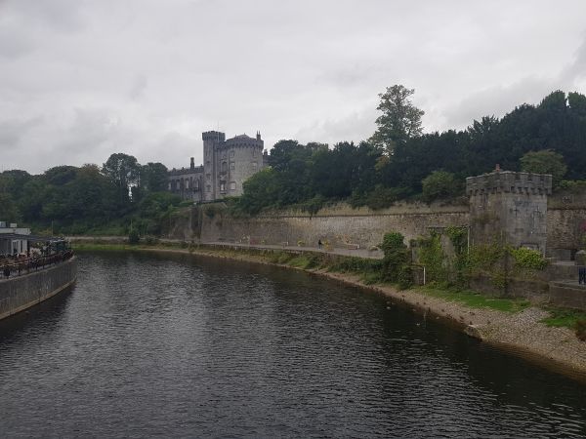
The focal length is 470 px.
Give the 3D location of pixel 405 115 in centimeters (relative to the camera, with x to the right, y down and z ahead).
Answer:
(1779, -1640, 7400)

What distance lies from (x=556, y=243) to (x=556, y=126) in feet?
51.9

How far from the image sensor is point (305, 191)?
76.8 meters

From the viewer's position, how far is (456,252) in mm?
34188

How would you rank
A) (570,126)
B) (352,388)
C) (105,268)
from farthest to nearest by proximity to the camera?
(105,268), (570,126), (352,388)

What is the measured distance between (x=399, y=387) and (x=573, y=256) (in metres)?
29.3

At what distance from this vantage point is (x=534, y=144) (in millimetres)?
50156

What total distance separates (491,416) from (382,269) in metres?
25.7

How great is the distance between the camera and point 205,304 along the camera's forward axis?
118ft

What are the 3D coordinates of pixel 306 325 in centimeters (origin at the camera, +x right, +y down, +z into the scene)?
(81, 651, 2883)

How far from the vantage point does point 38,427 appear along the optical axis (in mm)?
15422

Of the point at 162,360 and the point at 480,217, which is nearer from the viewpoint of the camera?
the point at 162,360

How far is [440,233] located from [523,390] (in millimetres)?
18989

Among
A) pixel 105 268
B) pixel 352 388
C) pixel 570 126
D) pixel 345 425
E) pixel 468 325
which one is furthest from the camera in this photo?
pixel 105 268

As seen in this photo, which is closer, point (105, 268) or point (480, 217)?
point (480, 217)

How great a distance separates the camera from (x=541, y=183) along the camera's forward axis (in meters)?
32.1

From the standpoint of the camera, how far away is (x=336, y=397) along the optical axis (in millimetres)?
17938

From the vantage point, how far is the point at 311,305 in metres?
34.5

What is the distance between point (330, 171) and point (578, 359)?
55803 mm

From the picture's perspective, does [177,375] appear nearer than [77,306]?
Yes

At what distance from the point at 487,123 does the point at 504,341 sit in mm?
41285

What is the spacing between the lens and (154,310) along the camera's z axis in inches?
1325

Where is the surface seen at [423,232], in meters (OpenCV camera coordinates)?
(14.71, 1.49, 52.97)
